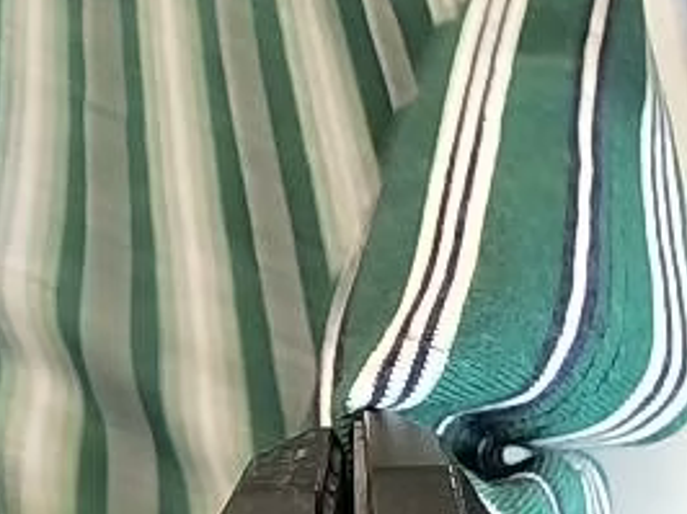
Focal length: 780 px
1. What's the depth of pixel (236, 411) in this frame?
6.1 in.
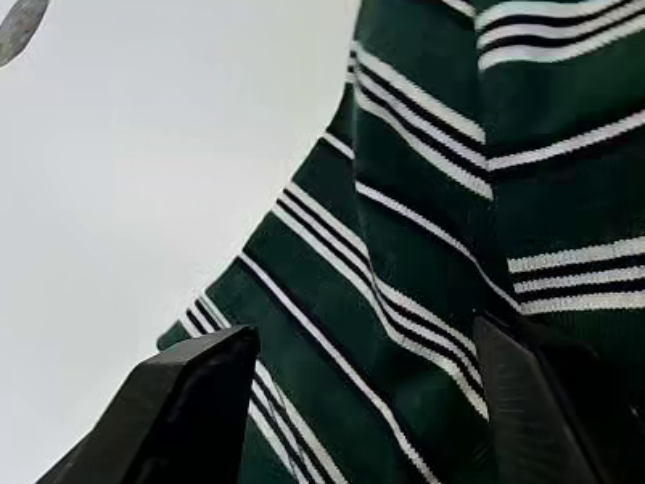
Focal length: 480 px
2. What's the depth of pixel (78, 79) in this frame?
10.4 in.
